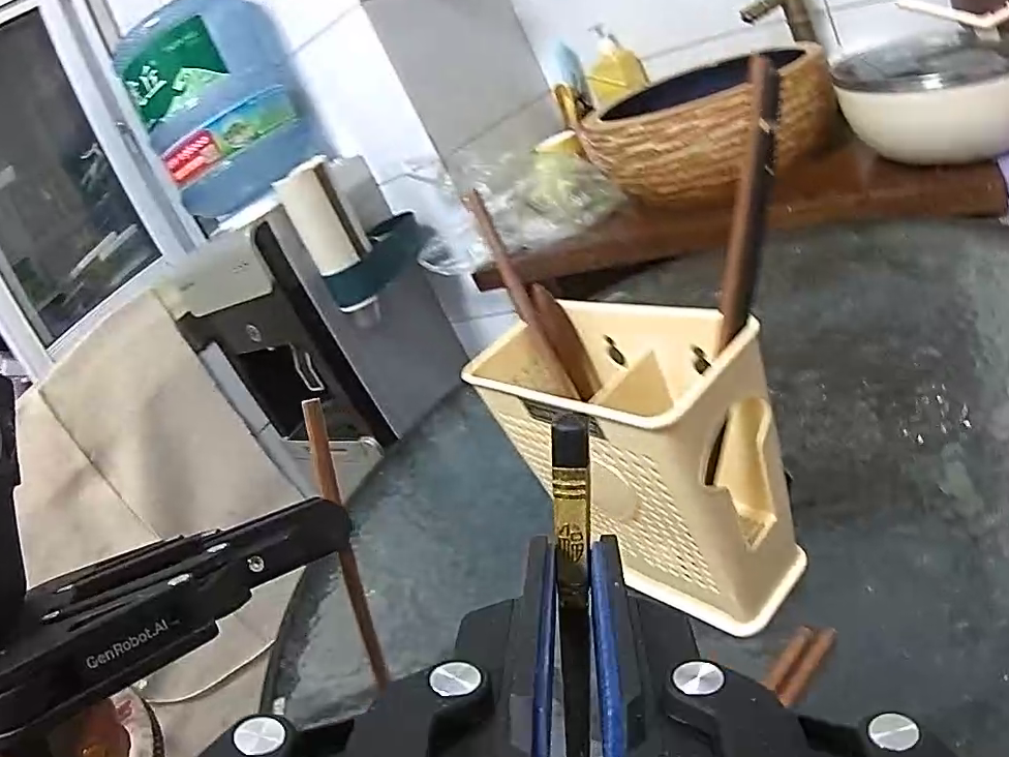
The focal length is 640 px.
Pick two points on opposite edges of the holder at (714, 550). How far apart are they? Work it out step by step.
Actual span: about 19.7 cm
Edges: (573, 302), (790, 591)
Span in pixels = sqrt((790 - 573)^2 + (591 - 302)^2) = 361 px
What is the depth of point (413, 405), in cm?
112.2
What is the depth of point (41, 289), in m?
0.875
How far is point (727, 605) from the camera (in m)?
0.305
